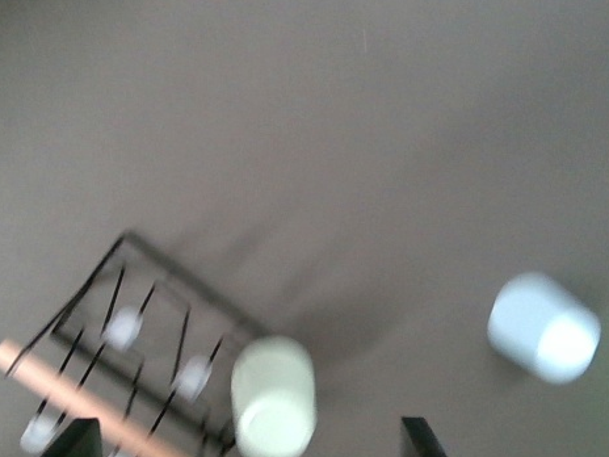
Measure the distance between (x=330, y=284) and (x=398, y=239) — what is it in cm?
8.3

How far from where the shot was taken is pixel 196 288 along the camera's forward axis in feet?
1.662

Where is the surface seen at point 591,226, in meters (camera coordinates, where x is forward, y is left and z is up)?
(0.549, -0.300, 0.001)

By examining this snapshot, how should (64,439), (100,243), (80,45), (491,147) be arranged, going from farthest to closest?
(491,147) → (100,243) → (80,45) → (64,439)

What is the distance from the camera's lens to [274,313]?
1.714 feet

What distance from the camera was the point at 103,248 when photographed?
1.596ft

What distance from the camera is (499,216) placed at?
533 mm

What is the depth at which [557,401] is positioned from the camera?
0.587 metres

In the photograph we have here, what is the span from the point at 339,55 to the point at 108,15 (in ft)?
0.689

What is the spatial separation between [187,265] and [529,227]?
1.162 feet

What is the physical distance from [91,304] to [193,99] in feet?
0.743

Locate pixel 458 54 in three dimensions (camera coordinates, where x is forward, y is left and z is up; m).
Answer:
(0.495, -0.144, 0.163)

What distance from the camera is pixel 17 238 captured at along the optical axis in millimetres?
474

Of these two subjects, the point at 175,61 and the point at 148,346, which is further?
the point at 148,346

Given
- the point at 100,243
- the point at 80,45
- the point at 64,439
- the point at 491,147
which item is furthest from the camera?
the point at 491,147

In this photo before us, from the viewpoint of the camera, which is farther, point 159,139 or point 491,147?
point 491,147

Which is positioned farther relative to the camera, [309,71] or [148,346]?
[148,346]

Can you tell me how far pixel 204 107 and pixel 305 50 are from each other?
10.6cm

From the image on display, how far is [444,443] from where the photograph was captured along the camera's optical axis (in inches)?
22.81

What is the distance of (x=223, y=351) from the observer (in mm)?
523

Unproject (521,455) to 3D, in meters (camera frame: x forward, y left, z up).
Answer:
(0.596, -0.256, -0.267)

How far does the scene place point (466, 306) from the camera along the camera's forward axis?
54.8 centimetres

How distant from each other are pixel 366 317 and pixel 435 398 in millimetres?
129
